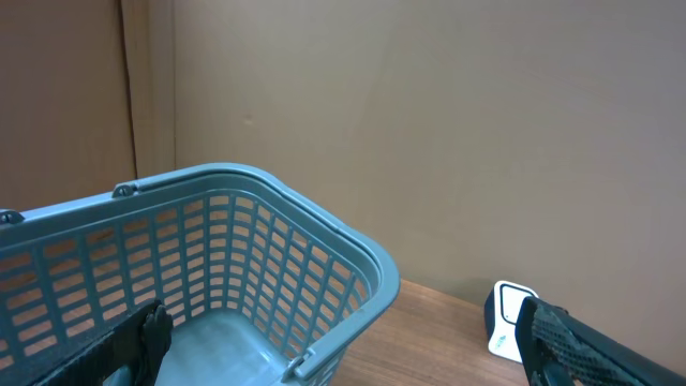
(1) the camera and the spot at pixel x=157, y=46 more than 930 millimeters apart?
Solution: no
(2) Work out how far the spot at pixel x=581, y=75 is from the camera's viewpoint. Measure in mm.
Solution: 540 millimeters
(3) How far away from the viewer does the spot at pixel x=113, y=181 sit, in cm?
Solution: 69.5 centimeters
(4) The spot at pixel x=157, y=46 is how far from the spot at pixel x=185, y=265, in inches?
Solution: 18.2 inches
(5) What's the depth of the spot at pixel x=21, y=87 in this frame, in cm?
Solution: 50.1 centimeters
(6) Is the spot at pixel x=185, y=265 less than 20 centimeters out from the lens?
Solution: no
